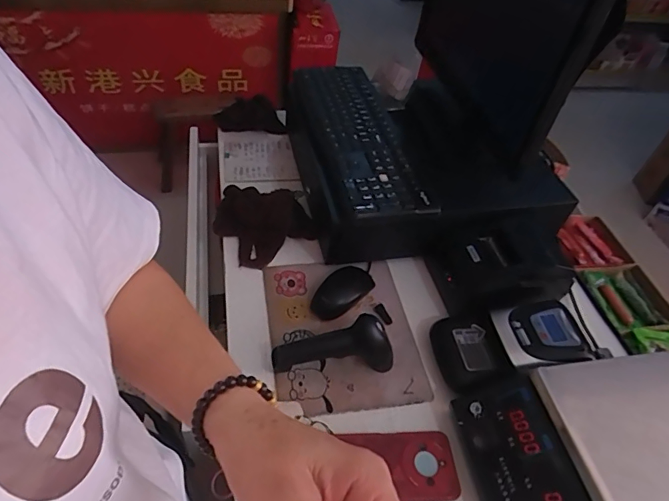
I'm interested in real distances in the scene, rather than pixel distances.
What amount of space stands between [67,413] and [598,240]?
1.015 m

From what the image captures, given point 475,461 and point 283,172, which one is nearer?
point 475,461

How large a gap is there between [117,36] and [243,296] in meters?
1.586

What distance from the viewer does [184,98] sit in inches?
75.22

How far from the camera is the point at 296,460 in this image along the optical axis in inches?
8.21

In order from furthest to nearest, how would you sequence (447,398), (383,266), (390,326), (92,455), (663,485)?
(383,266) → (390,326) → (447,398) → (663,485) → (92,455)

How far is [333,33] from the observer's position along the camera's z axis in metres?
1.731

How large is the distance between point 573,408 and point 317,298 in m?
0.350

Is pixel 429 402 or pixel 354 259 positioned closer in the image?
pixel 429 402

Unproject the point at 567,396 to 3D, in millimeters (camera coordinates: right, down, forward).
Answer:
(256, 161, 519)

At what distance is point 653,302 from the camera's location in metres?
0.871

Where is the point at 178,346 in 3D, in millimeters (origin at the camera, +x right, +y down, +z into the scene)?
(-103, 63, 297)

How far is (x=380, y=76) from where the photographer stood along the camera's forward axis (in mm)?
904

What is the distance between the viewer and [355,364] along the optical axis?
2.118ft

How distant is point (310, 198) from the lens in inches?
31.99

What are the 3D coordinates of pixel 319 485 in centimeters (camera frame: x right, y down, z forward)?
(-0.7, 10.5, 20.5)

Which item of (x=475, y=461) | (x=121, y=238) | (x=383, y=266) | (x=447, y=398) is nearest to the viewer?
(x=121, y=238)

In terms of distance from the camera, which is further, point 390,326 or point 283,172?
point 283,172

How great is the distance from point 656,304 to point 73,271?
0.971m

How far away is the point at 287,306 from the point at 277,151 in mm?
387

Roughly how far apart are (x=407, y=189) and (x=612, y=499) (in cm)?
44.6

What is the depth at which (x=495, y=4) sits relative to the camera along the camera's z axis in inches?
36.09

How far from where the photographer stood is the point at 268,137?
968 millimetres
